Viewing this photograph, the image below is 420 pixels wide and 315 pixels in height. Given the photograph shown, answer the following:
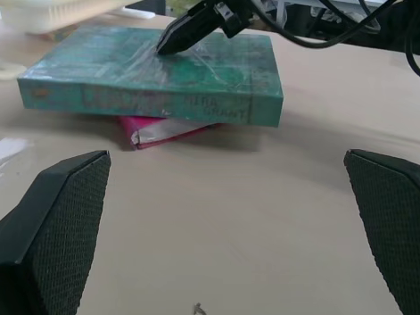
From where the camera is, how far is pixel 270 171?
0.974ft

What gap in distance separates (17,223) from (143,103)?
0.823ft

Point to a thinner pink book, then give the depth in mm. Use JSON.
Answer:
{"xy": [168, 130], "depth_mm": 322}

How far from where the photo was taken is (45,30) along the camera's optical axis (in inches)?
16.38

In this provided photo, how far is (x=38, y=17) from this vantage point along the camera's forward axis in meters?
0.40

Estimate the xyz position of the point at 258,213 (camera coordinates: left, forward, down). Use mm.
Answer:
(-34, 253, 40)

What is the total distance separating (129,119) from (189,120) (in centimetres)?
5.6

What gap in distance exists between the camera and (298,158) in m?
0.32

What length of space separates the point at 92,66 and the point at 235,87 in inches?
5.47

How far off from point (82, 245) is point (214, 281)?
137 millimetres

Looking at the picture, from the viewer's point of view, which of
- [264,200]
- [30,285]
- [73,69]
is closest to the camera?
[30,285]

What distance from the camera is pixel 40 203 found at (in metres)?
0.07

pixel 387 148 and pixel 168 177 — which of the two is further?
pixel 387 148

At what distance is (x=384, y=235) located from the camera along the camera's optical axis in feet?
0.28

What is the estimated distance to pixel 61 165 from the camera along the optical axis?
82 millimetres

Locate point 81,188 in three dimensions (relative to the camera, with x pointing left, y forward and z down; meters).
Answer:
(0.029, 0.079, 0.007)

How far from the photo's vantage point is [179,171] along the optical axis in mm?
286

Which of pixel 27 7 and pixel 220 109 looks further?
pixel 27 7
